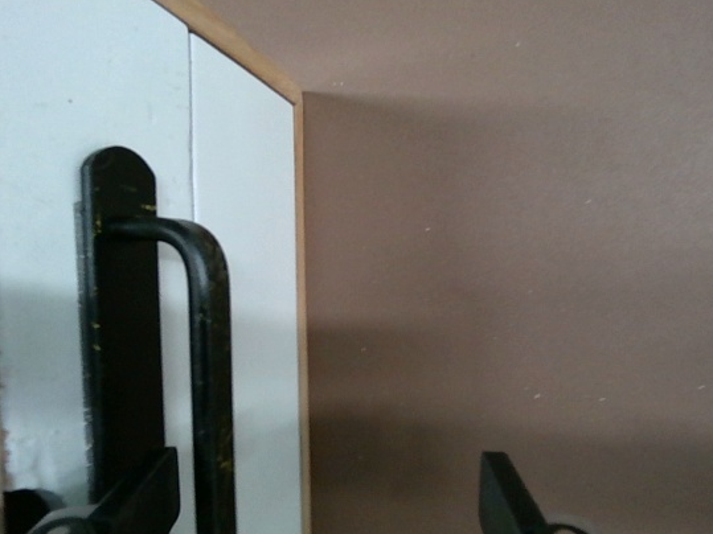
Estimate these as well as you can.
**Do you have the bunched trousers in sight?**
No.

**handle bar visible?**
Yes.

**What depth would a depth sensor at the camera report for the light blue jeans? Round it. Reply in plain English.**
I don't see the light blue jeans anywhere in the frame.

